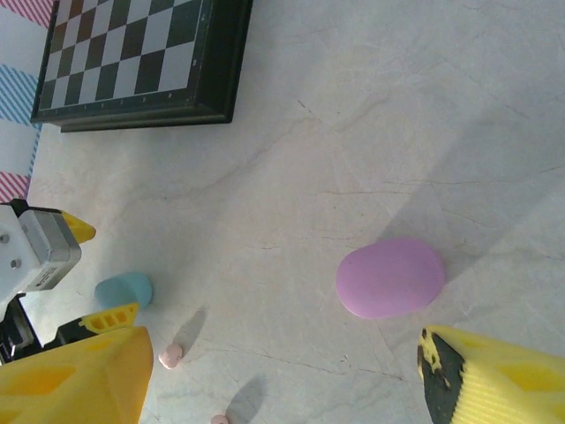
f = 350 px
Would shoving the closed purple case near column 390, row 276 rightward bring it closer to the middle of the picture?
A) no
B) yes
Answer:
A
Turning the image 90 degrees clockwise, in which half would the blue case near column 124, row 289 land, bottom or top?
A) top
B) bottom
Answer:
A
